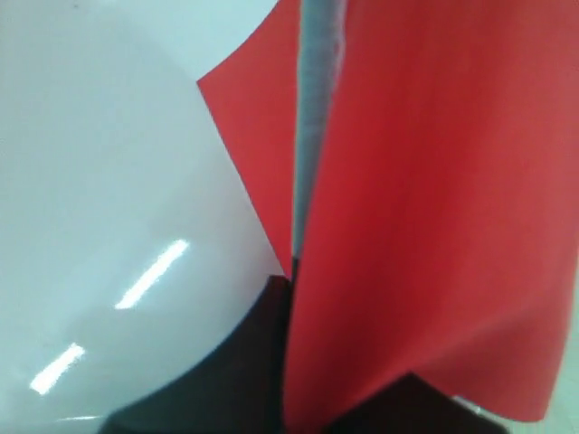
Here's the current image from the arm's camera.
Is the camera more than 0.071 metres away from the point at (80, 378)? Yes
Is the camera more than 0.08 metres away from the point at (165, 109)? Yes
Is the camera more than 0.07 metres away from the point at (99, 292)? Yes
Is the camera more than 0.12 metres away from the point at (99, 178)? Yes
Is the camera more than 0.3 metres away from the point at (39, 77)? No
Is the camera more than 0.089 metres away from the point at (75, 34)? Yes
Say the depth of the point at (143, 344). I'd say 0.149 metres.
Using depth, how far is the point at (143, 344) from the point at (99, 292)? Somewhere around 0.023 metres.
